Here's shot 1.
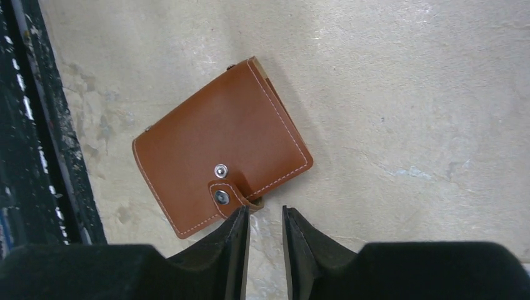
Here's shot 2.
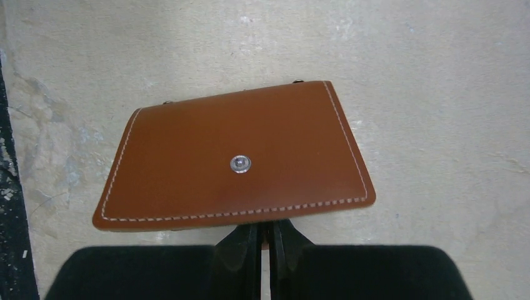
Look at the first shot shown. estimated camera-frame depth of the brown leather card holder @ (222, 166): 17 cm.
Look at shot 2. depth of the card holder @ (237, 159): 11 cm.
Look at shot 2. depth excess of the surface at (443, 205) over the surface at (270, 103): 4 cm.
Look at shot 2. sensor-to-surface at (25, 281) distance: 18 cm.
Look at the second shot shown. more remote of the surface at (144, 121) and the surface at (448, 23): The surface at (448, 23).
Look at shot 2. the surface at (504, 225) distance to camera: 18 cm.
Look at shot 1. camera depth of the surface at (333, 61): 17 cm.
